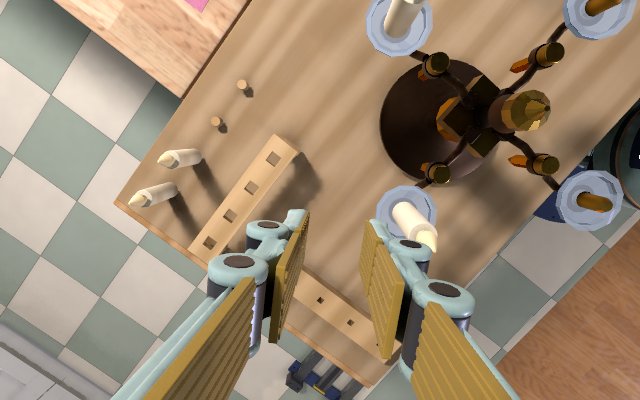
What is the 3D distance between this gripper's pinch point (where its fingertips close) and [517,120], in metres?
0.175

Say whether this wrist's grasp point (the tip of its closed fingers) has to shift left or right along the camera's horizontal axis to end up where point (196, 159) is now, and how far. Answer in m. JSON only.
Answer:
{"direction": "left", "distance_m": 0.174}

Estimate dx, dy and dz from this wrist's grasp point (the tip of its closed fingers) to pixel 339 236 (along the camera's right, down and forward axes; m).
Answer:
(0.020, 0.023, 0.311)

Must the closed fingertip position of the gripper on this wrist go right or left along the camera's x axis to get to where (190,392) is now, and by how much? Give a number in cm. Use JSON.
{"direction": "left", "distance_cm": 3.6}

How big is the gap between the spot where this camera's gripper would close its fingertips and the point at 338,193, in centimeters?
30.3

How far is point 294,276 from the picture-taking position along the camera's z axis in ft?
0.537

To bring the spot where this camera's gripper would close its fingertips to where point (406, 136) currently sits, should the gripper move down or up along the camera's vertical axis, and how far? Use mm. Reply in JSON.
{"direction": "up", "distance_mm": 112}

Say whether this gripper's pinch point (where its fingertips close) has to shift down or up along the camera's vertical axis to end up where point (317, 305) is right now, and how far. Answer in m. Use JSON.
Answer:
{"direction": "down", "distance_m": 0.122}

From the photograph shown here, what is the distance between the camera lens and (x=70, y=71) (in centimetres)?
136.7

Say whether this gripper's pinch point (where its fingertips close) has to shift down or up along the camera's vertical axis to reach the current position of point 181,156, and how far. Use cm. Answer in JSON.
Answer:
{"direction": "up", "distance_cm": 8.2}

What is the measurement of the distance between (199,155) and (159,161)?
9.8 cm

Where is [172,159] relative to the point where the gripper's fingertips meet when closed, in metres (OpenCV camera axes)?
(-0.178, -0.076, 0.209)

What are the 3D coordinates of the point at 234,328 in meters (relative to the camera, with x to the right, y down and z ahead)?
(-0.024, 0.036, 0.099)

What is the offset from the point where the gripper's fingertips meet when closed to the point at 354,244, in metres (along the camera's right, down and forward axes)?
(0.042, 0.035, 0.313)

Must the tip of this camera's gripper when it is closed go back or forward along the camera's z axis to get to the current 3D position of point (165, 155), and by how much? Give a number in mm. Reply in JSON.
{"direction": "forward", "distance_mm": 204}

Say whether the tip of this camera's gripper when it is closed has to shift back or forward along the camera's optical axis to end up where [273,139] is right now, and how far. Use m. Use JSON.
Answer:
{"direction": "forward", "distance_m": 0.224}

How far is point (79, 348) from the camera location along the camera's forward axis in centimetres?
157.7

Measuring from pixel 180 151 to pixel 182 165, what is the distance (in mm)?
17

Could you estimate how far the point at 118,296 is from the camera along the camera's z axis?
152.9 centimetres
